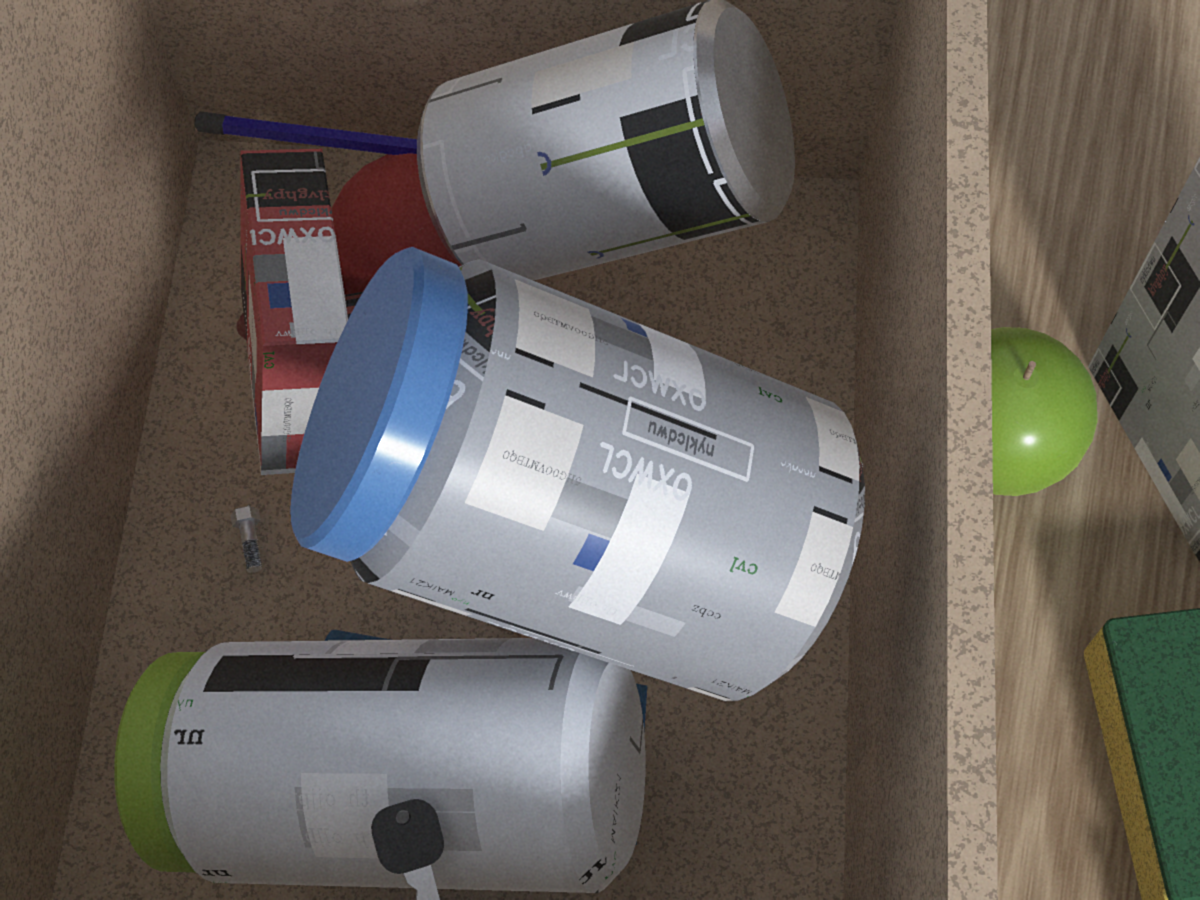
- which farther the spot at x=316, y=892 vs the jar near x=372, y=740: The spot at x=316, y=892
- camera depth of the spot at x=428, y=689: 511 millimeters
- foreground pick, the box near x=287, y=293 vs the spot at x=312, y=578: The box near x=287, y=293
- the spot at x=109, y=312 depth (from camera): 664 millimeters
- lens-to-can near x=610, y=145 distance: 581 millimeters
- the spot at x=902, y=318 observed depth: 586 millimeters
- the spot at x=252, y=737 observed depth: 517 millimeters
